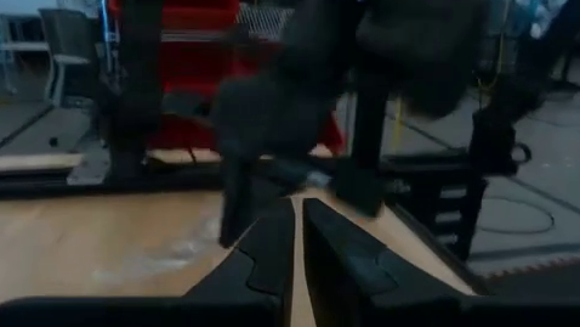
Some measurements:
**Question:** depth check: the spot at x=66, y=44 vs the spot at x=149, y=218, which is farther
**Answer:** Looks like the spot at x=66, y=44.

**Question:** Tell me which of the spot at x=468, y=283 and the spot at x=411, y=230 sits nearer to the lens.
**Answer:** The closer one is the spot at x=468, y=283.

**Question:** Between the spot at x=64, y=51 and the spot at x=197, y=41, which is nearer the lens?
**Answer:** Pretty sure it's the spot at x=197, y=41.

**Question:** Does the gap between the lens and the spot at x=103, y=244 exceed 30 cm? (Y/N)
**Answer:** Y

